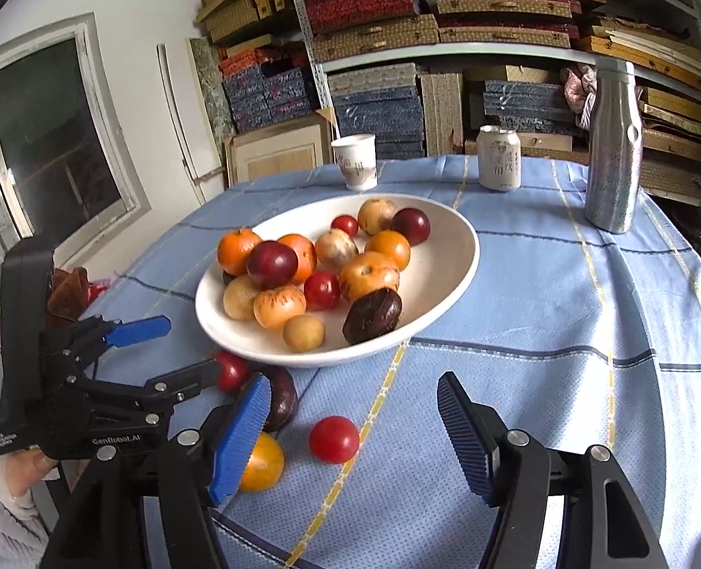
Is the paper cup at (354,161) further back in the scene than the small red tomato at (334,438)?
Yes
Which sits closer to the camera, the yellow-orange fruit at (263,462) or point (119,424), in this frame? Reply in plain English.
The yellow-orange fruit at (263,462) and point (119,424) differ in depth, and the closer of them is point (119,424).
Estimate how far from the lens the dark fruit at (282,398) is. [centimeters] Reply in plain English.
The distance from the camera to the dark fruit at (282,398) comes out to 17.1cm.
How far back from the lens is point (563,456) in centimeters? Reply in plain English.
Point (563,456) sits 6.4cm from the camera.
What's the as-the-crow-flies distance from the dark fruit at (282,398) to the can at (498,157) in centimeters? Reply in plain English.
The can at (498,157) lies at a distance from the dark fruit at (282,398) of about 39.3cm.
